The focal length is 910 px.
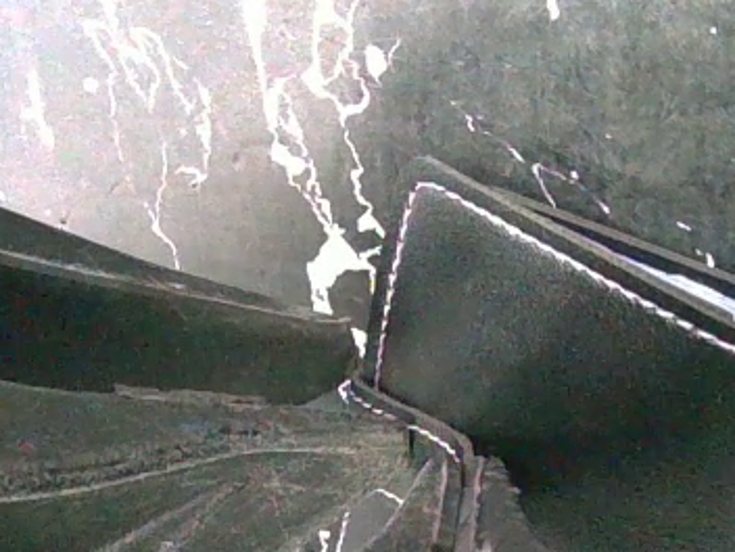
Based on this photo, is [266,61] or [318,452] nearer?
[318,452]

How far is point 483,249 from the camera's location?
14.3 cm

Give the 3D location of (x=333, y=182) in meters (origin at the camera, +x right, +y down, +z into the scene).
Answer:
(-0.006, -0.017, 0.175)

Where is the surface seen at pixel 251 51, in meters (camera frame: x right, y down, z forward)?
(-0.020, -0.041, 0.177)

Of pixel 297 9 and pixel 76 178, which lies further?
pixel 76 178

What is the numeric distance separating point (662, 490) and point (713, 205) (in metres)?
0.044

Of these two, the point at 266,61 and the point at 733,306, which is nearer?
the point at 733,306

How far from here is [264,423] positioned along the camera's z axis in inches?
5.26

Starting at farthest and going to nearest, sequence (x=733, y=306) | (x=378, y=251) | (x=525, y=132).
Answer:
(x=378, y=251) > (x=525, y=132) > (x=733, y=306)

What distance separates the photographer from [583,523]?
142 mm

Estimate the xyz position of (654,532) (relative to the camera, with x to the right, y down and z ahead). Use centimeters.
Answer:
(4.5, 4.0, 13.4)

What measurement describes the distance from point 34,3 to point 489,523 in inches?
6.02

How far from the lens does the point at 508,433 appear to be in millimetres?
147

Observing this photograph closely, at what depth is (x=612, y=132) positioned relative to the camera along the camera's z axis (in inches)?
5.49

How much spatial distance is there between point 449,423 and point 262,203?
6.1cm

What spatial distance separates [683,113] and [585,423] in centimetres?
4.9

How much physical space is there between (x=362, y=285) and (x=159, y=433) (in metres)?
0.068

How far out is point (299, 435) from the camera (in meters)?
0.136

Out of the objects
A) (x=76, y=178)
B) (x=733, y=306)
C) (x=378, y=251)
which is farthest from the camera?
(x=76, y=178)

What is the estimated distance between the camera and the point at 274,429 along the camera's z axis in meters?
0.134

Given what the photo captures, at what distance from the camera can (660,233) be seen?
0.140 m

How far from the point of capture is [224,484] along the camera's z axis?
0.131 metres

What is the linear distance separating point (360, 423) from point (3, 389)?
5.8 cm
